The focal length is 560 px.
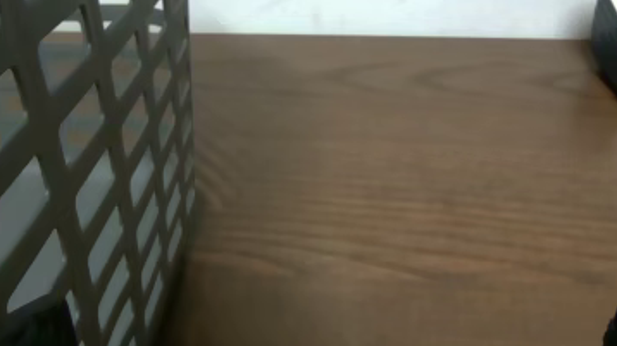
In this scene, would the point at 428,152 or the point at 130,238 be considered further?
the point at 428,152

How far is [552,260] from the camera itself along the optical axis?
326 mm

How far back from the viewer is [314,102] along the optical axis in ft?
1.563

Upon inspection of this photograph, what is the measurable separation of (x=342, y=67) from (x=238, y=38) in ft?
0.418

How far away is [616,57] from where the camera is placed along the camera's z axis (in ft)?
1.512

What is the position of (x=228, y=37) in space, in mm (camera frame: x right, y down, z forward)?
(-85, -145, 592)

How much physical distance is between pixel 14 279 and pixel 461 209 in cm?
28.6

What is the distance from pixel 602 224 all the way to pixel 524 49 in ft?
0.852

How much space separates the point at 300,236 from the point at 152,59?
16.6 cm

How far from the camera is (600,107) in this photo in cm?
45.9

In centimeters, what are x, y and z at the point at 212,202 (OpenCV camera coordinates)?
(-6.3, 1.9, 37.5)

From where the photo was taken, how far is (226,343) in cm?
28.8

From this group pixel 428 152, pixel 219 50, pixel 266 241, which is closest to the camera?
pixel 266 241

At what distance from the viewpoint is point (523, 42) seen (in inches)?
22.29

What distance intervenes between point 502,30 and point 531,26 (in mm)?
30

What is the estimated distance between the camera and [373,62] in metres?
0.534

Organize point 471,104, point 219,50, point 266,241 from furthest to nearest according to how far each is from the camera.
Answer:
point 219,50 → point 471,104 → point 266,241

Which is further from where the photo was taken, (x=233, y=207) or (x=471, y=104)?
(x=471, y=104)

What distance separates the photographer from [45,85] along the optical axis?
0.138m

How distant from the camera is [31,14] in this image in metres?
0.128

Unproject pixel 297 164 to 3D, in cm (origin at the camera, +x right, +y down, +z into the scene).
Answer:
(-0.8, -0.7, 40.6)
